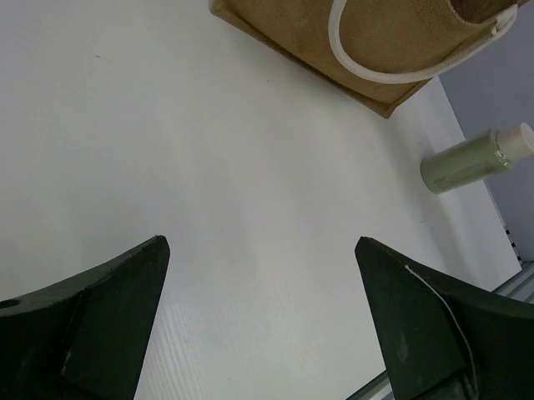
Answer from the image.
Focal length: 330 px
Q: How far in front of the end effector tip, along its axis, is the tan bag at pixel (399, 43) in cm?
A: 32.6 cm
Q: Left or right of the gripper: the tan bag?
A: right
